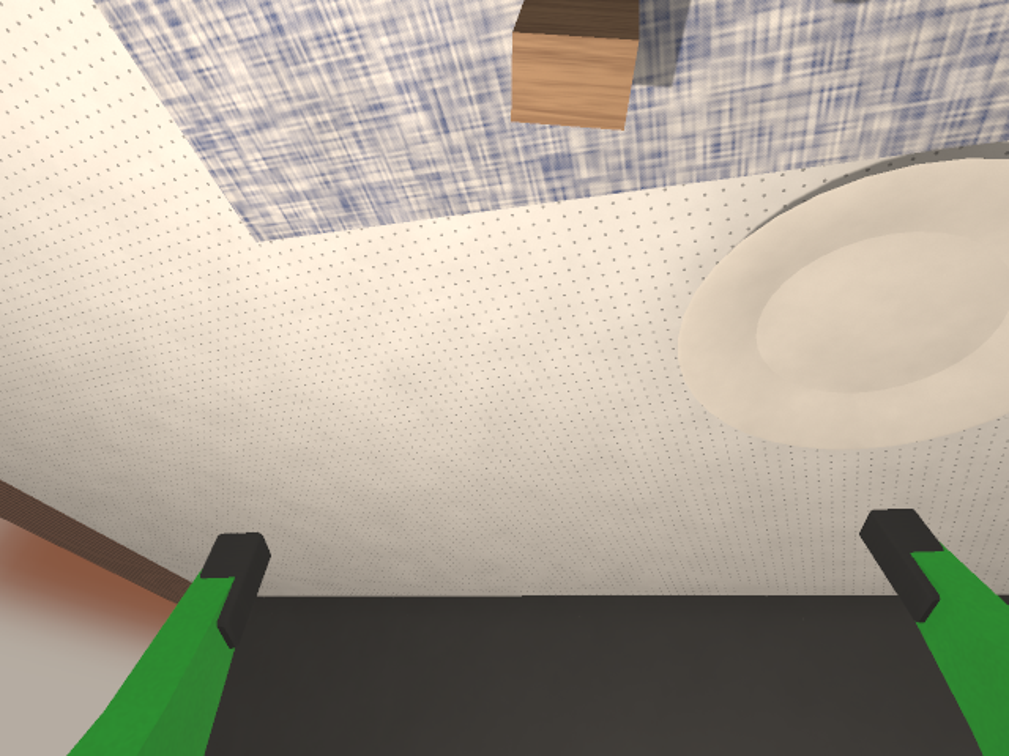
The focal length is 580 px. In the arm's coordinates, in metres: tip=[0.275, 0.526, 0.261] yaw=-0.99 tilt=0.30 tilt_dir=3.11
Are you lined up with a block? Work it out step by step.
Block: pixel (574, 62)
Spot straight below the gripper: (608, 46)
Offset right in the image ≈ -0.014 m
Offset up in the image ≈ -0.006 m
Image right, in the arm's axes = (cos(yaw), sin(yaw)) = (cos(-0.99), sin(-0.99)) = (0.549, -0.836)
Image up, in the arm's axes = (-sin(yaw), cos(yaw)) = (0.836, 0.549)
Move = offset right × image right + offset up × image up = -0.014 × (0.549, -0.836) + (-0.006) × (0.836, 0.549) = (-0.013, 0.008) m
Goal = tip + move = (0.275, 0.526) + (-0.013, 0.008) = (0.262, 0.534) m
Length of the move = √((-0.013)² + 0.008²) = 0.015 m
Lined up (within 0.02 m)? 0.015 < 0.02, so yes
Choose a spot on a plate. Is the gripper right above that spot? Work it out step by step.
Plate: pixel (863, 314)
Spot straight below the gripper: (608, 46)
Offset right in the image ≈ 0.189 m
Offset up in the image ≈ -0.181 m
Image right, in the arm's axes = (cos(yaw), sin(yaw)) = (cos(-0.99), sin(-0.99)) = (0.549, -0.836)
Image up, in the arm's axes = (-sin(yaw), cos(yaw)) = (0.836, 0.549)
Move = offset right × image right + offset up × image up = 0.189 × (0.549, -0.836) + (-0.181) × (0.836, 0.549) = (-0.048, -0.257) m
Goal = tip + move = (0.275, 0.526) + (-0.048, -0.257) = (0.227, 0.269) m
Length of the move = √((-0.048)² + (-0.257)²) = 0.261 m
Lined up (within 0.02 m)? 0.261 ≥ 0.02, so no
